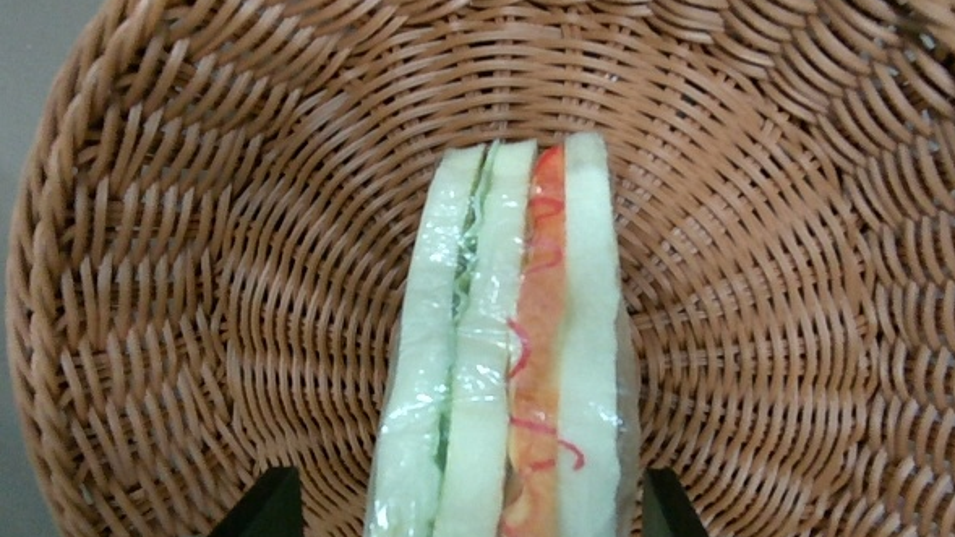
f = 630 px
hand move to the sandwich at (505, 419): right by 0.3 in, then up by 1.1 in, then back by 1.1 in
